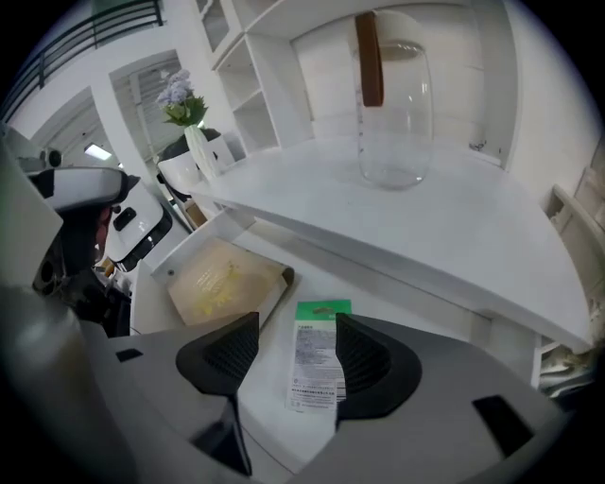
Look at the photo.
Is the spot at pixel (x=395, y=159) less than 60 mm away from where the picture was taken? no
Which lies at a shorter distance from the camera: the spot at pixel (x=300, y=330) or the tan folder seen at (x=223, y=279)? spot at pixel (x=300, y=330)
Tell me the distance from the viewpoint to the spot at pixel (x=271, y=225). In mm, please. Number only. 353
Camera-to-spot at pixel (x=272, y=288) range? In mm, please. Number only. 181
From where this photo was taken, how far away is the spot at pixel (x=336, y=262)? In mm, please. Number only. 234
